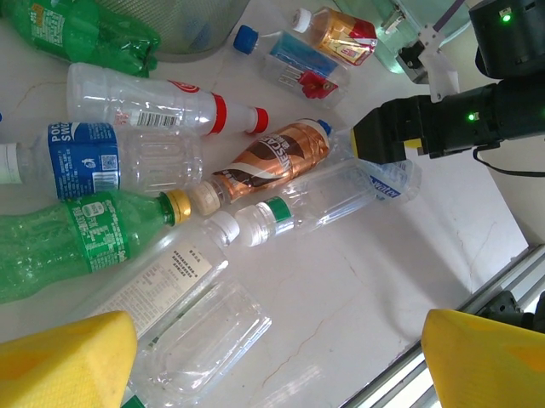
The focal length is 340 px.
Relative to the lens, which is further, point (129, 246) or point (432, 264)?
point (432, 264)

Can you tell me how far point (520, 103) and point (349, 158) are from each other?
19.6 cm

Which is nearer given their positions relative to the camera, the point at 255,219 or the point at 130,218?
the point at 130,218

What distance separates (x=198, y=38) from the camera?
0.375 meters

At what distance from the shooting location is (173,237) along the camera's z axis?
10.97 inches

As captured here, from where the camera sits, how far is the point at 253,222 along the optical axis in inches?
13.16

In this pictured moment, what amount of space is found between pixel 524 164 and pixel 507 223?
0.144m

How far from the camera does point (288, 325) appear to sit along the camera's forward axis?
0.352 metres

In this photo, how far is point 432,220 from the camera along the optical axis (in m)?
0.521

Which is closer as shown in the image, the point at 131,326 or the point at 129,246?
the point at 131,326

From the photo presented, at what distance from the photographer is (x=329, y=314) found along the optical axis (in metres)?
0.379

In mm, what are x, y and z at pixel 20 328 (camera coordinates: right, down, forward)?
(-191, 94, 250)

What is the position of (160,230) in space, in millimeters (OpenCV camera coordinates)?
(-96, 23, 286)

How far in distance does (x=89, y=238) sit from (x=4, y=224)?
0.053m

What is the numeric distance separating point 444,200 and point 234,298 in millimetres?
425

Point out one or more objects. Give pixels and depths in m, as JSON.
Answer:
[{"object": "yellow cap", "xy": [179, 206], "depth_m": 0.296}, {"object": "white label", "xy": [170, 289], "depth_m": 0.255}]

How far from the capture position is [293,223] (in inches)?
13.82

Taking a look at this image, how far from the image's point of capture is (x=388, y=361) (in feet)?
1.300
